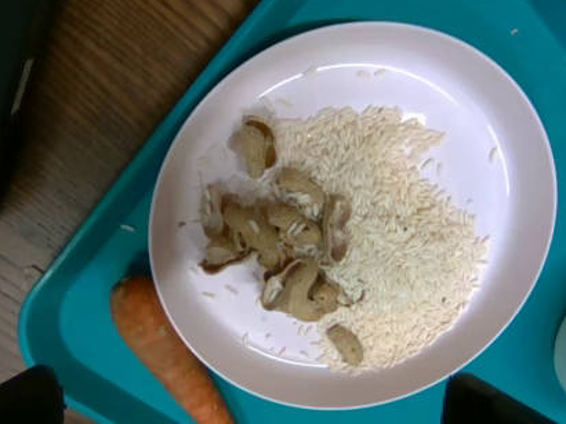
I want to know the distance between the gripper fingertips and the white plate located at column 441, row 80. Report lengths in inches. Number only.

6.4

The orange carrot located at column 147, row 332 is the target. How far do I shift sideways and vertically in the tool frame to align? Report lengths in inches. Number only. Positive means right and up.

(-1.9, -2.3)

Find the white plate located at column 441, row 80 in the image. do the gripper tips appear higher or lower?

lower

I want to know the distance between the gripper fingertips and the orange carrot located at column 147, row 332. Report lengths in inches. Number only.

4.7

